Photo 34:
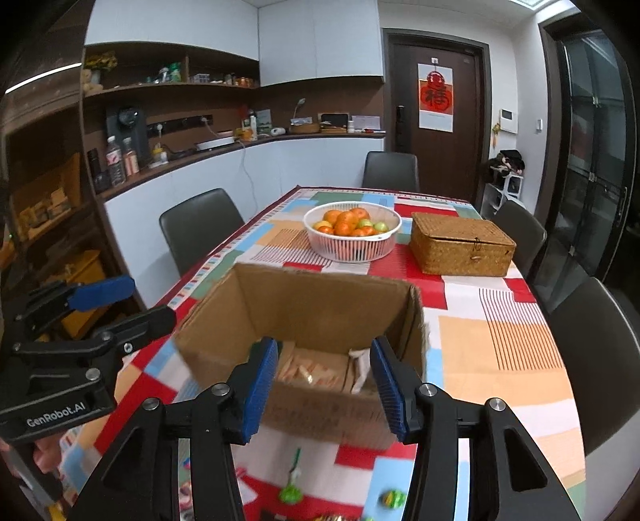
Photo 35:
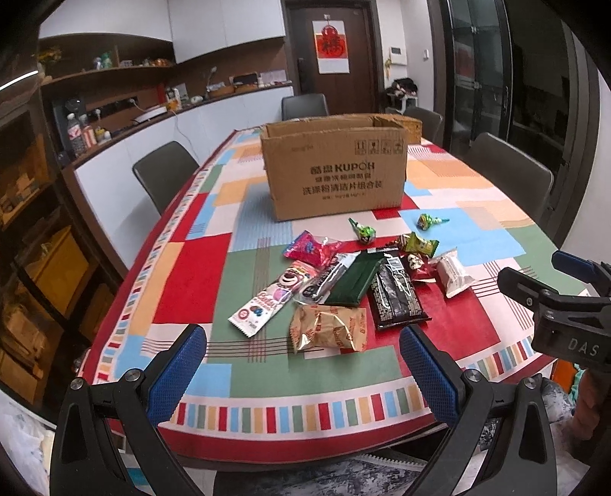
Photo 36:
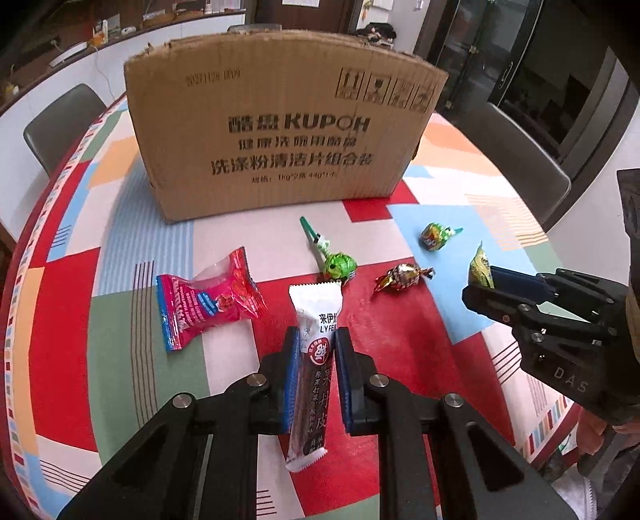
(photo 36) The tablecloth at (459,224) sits 257mm from the camera.
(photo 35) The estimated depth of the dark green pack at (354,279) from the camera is 264mm.
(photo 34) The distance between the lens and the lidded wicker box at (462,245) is 475mm.
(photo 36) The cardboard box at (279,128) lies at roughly 147mm from the camera.
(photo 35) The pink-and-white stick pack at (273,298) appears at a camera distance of 271mm.
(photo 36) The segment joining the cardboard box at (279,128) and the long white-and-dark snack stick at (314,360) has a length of 146mm.
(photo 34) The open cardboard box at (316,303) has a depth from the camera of 311mm.
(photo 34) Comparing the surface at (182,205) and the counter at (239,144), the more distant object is the counter at (239,144).
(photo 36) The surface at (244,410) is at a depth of 61mm.
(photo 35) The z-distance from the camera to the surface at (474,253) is 296mm.
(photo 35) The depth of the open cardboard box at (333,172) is 343mm.
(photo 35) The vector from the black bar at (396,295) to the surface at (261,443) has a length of 209mm.
